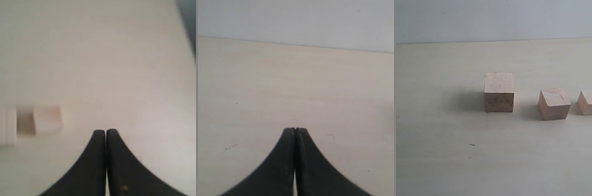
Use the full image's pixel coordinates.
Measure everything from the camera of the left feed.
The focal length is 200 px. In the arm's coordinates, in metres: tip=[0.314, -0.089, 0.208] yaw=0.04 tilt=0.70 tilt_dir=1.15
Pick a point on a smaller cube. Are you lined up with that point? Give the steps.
Smaller cube: pixel (47, 119)
Where the gripper would land if lowered straight down: (49, 143)
Gap right in the picture ≈ -0.011 m
Gap up in the picture ≈ 0.032 m
Picture right, in the arm's axes = (cos(yaw), sin(yaw)) = (cos(0.04), sin(0.04)) = (0.999, 0.040)
Picture up, in the arm's axes = (-sin(yaw), cos(yaw)) = (-0.040, 0.999)
Move = gap right × picture right + gap up × picture up = -0.011 × (0.999, 0.040) + 0.032 × (-0.040, 0.999) = (-0.012, 0.032) m
Goal = tip + move = (0.314, -0.089) + (-0.012, 0.032) = (0.302, -0.057) m
Distance to move = √((-0.012)² + 0.032²) = 0.034 m
Lined up (within 0.02 m)? 0.034 ≥ 0.02, so no
